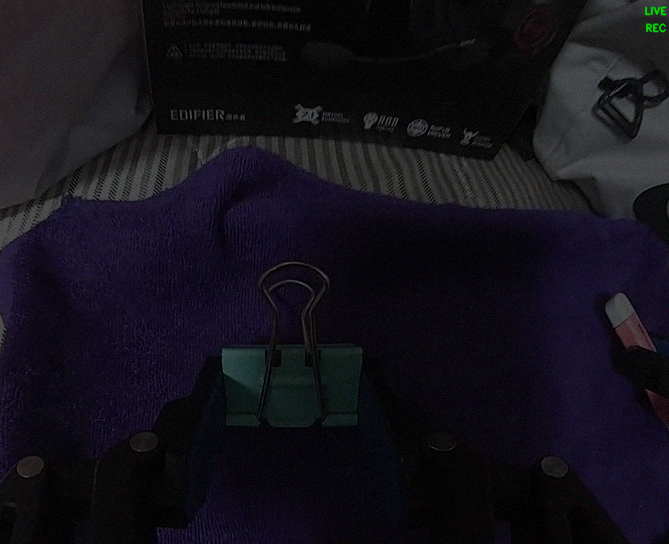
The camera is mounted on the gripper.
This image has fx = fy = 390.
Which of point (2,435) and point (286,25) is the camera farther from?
Farther: point (286,25)
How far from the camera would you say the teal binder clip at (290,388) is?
I'd say 0.108 meters.
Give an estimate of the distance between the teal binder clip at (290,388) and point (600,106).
Looks like 0.226 meters.
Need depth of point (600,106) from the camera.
It's about 0.175 meters away.
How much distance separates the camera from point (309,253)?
I'd say 0.139 meters.
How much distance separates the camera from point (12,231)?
Roughly 0.142 meters.
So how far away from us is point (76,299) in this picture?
Somewhere near 0.113 meters.
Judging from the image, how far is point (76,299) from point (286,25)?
The distance is about 0.139 meters.
